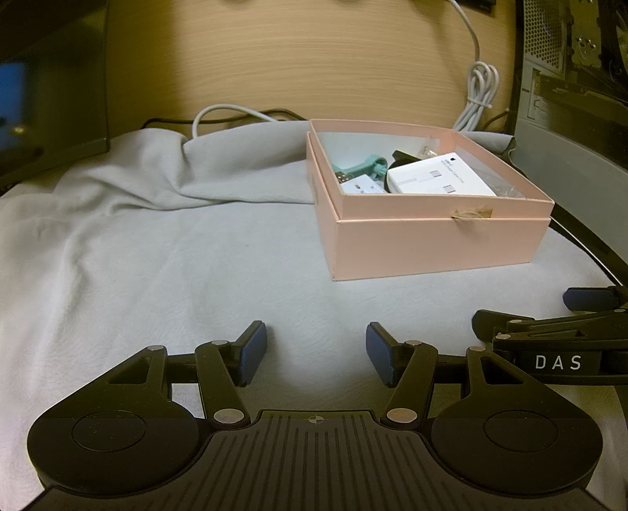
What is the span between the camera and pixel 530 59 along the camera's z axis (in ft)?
0.818

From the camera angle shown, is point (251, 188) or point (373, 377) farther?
point (251, 188)

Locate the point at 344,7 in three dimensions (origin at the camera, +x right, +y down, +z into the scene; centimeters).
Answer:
(4.0, -33.7, 29.6)

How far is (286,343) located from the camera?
0.199 m

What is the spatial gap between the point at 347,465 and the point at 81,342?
0.793 ft

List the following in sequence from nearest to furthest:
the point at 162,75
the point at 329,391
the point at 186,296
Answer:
the point at 329,391
the point at 186,296
the point at 162,75

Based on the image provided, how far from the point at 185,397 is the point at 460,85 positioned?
0.514 metres

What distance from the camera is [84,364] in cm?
16.5

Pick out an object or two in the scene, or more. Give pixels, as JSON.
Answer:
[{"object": "dark monitor", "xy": [47, 90]}]

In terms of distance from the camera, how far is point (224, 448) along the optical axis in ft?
0.166

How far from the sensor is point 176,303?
220 mm

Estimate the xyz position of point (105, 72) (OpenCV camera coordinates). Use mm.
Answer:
(-232, -201, 216)

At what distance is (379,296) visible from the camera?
231mm

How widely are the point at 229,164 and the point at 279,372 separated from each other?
0.842 feet

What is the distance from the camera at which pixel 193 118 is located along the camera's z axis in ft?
1.271

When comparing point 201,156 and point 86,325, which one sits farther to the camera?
point 201,156

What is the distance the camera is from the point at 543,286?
9.27 inches

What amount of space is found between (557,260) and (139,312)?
1.430 feet
